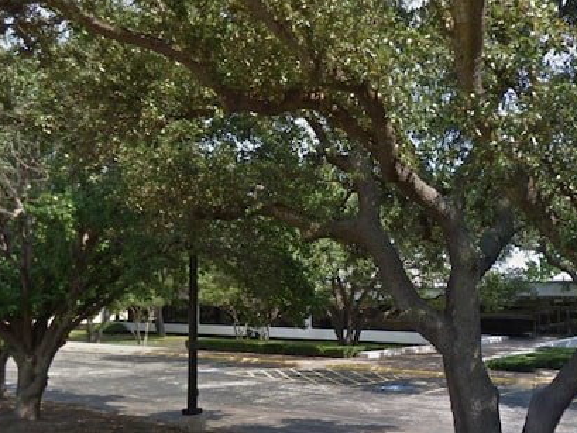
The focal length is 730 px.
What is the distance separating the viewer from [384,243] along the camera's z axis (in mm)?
7504

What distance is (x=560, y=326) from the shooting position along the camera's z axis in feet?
154

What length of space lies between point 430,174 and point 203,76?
10.2ft

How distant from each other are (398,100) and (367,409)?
11.6 meters

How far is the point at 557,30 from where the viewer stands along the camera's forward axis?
24.2ft

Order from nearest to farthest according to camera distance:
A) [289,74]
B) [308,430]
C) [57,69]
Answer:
1. [289,74]
2. [57,69]
3. [308,430]

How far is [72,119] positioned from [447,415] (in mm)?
10917

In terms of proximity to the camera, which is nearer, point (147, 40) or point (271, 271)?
point (147, 40)

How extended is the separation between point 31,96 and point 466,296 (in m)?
6.16

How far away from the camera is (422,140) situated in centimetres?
829

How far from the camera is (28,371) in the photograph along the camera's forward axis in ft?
43.4

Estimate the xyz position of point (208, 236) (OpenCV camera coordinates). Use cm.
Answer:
(-105, 27, 991)

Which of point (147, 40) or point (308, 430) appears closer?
point (147, 40)

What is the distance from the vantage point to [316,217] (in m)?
8.10

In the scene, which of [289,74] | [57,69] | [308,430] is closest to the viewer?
[289,74]

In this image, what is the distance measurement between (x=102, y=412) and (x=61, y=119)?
849 cm

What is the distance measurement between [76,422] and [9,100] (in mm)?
6750

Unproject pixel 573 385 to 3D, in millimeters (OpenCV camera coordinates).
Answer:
(2700, 1606, 6626)

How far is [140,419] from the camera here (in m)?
14.9

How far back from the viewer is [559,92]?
6447mm

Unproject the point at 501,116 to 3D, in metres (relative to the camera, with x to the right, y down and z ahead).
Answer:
(1.82, -0.86, 6.08)

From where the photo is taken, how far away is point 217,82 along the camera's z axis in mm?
7538

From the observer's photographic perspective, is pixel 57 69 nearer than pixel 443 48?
No
